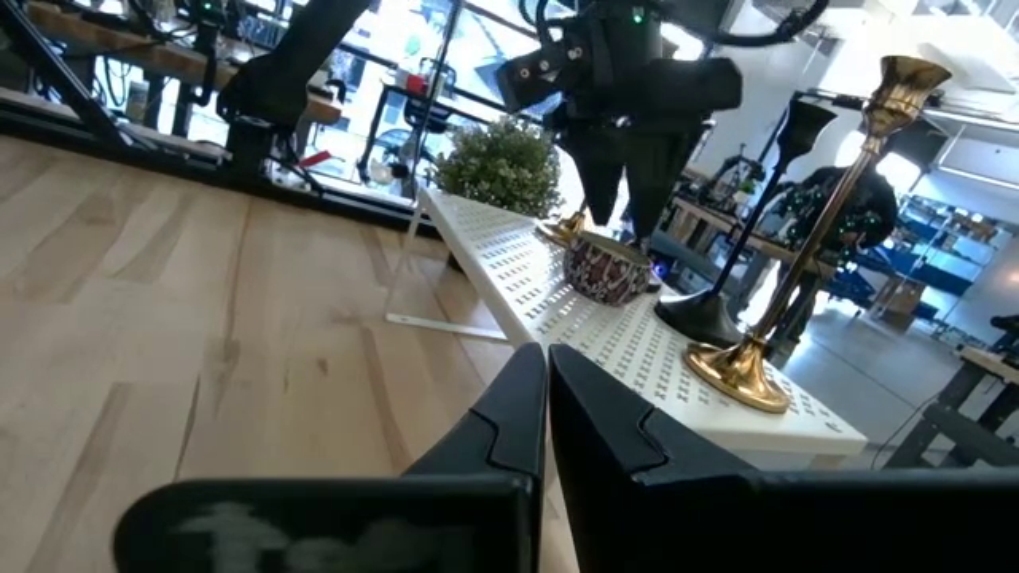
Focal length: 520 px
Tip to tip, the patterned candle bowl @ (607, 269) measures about 0.060 meters.
